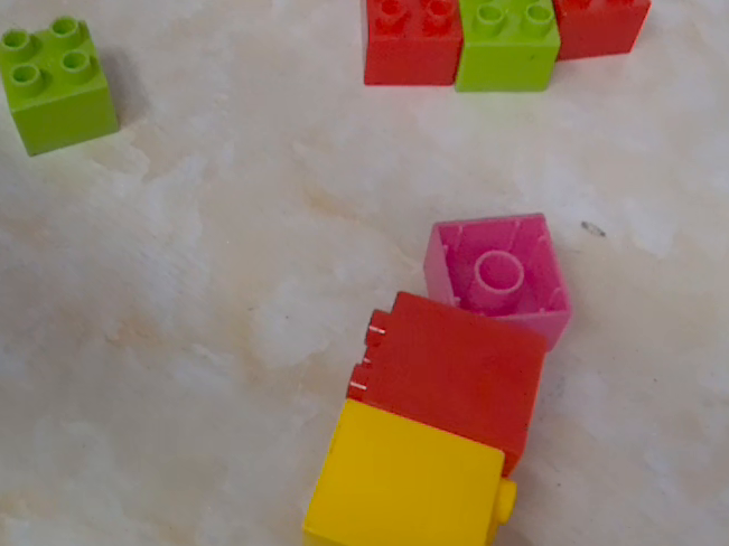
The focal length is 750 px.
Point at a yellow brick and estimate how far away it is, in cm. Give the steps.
Location: (413, 500)
Edge pixels: (318, 483), (490, 541)
Size in the image = sqrt((490 - 318)^2 + (541 - 483)^2) = 182 px
True size ≈ 3.9 cm
Distance from the camera = focal length * true size / size in the image = 750 * 3.9 / 182 = 16.1 cm
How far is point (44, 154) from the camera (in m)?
0.25
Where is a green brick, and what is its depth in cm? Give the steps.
Location: (63, 109)
Edge pixels: (7, 97), (102, 70)
Size in the image = sqrt((102 - 7)^2 + (97 - 70)^2) = 99 px
True size ≈ 3.1 cm
Distance from the camera = focal length * true size / size in the image = 750 * 3.1 / 99 = 23.5 cm
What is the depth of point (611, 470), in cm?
20.3
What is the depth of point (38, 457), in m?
0.21
